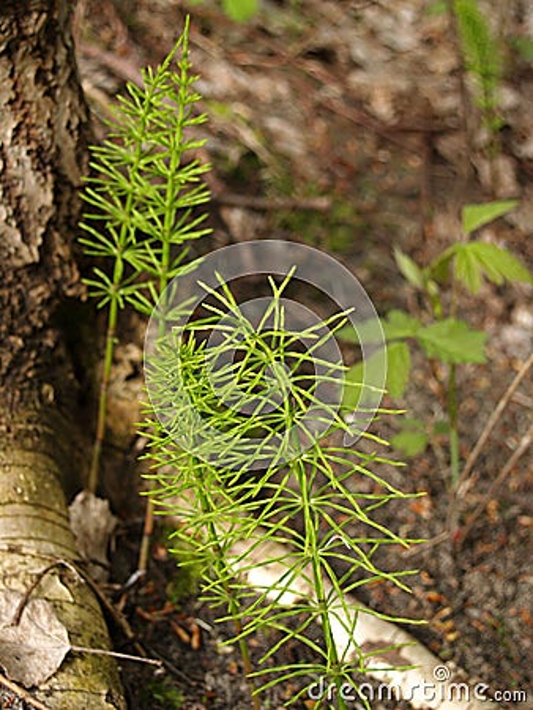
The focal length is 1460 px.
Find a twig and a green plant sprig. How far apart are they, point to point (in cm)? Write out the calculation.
Twig: at (273, 202), depth ≈ 121.6 cm
Green plant sprig: at (144, 201), depth ≈ 86.5 cm
Difference in the image plane ≈ 8.6 cm
Depth difference = 121.6 − 86.5 = 35.1 cm
Total distance = √(difference in the image plane² + depth difference²) = √(8.6² + 35.1²) = 36.1 cm
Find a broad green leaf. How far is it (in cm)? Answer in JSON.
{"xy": [453, 343], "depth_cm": 95.3}
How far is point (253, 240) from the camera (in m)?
1.189
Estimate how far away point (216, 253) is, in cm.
110.3
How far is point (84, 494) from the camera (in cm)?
93.5
